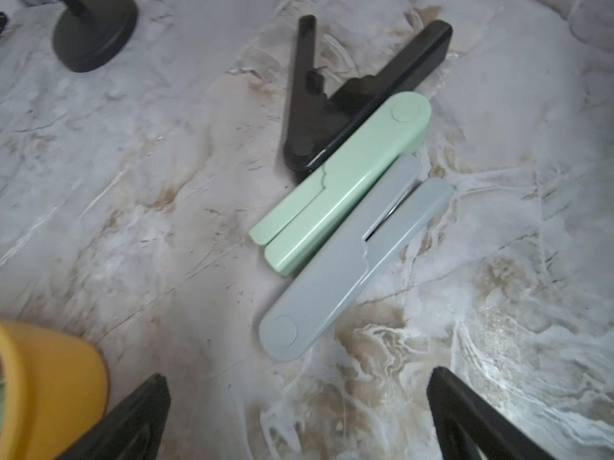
In gripper coordinates, the offset from the fingertips to the grey pliers at x=347, y=263 is 1.3 in to the right, 0.2 in up and 2.8 in forward.
